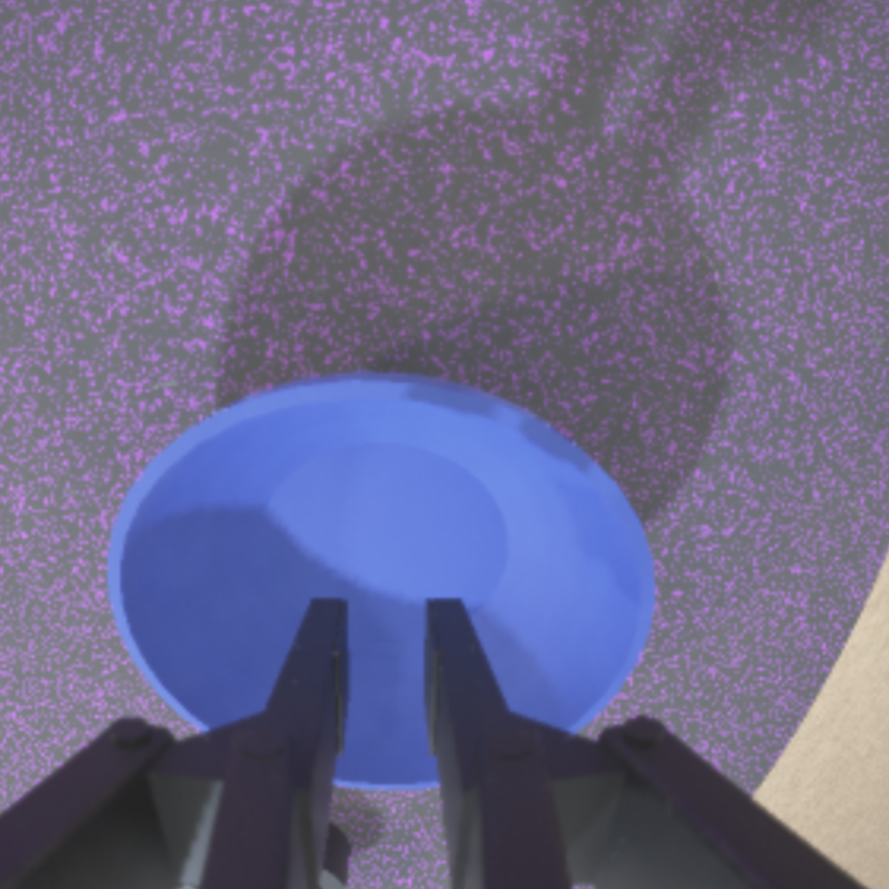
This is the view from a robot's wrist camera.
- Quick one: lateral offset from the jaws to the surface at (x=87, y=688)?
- Left: 11 cm.
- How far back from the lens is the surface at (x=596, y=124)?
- 11 cm.
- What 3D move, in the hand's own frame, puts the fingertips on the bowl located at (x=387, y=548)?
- Right: 0 cm, up: 0 cm, forward: 4 cm.
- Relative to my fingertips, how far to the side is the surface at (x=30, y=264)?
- Left: 9 cm.
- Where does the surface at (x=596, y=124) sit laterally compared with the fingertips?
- Right: 4 cm.
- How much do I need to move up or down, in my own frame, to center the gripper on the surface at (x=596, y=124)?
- Up: 10 cm.
